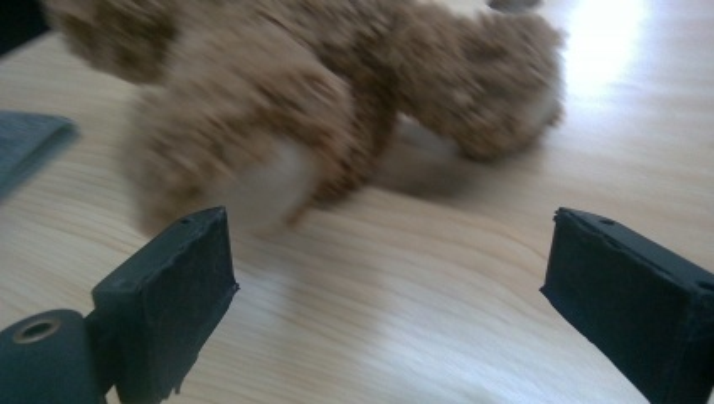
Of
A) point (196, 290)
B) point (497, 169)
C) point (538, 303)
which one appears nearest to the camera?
point (196, 290)

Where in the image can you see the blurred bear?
(278, 101)

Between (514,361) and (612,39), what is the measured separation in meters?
0.29

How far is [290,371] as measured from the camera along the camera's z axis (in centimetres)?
16.4

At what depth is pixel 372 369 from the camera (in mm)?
160

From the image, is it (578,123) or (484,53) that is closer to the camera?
(484,53)

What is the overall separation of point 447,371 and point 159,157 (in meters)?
0.14

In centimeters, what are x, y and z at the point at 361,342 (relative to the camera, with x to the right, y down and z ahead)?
(0.2, 6.5, 16.8)

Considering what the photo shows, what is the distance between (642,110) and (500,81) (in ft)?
0.41

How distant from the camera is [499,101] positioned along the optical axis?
20.2 centimetres

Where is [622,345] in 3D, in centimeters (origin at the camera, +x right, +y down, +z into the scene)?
(5.3, 2.9, 7.2)

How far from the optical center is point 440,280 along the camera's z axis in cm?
18.4

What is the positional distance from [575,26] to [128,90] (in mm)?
425

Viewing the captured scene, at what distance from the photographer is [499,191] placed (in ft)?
0.71

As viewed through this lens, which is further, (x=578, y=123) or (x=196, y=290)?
(x=578, y=123)

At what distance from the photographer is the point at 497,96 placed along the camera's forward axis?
201 millimetres

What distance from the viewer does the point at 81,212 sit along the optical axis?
251 mm

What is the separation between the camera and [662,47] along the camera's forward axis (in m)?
0.29
